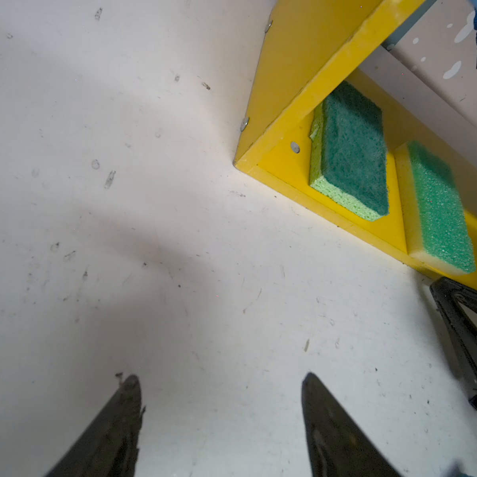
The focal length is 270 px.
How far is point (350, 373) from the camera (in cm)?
18.9
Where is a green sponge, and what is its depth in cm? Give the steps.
Pixel: (440, 245)
Edges: (423, 145), (444, 272)
Span in pixels = √((444 − 423)² + (272 − 145)²) = 129 px
True span ≈ 12.1 cm
Distance = focal length × true span ÷ span in pixels = 270 × 12.1 ÷ 129 = 25.3 cm
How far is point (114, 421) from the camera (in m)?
0.07
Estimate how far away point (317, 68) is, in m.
0.13
